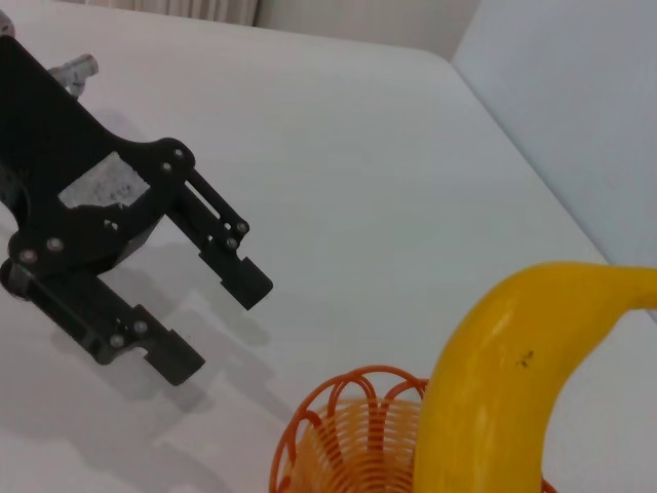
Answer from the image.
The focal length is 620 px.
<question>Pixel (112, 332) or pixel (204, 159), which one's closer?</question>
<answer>pixel (112, 332)</answer>
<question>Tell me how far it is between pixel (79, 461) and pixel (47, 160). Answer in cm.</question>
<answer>12.8</answer>
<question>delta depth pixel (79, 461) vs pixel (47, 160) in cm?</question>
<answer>6.2</answer>
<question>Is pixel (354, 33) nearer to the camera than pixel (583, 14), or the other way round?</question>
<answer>pixel (583, 14)</answer>
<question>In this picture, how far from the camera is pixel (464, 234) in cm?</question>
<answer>43.2</answer>
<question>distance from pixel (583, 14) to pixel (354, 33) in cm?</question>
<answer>57.3</answer>
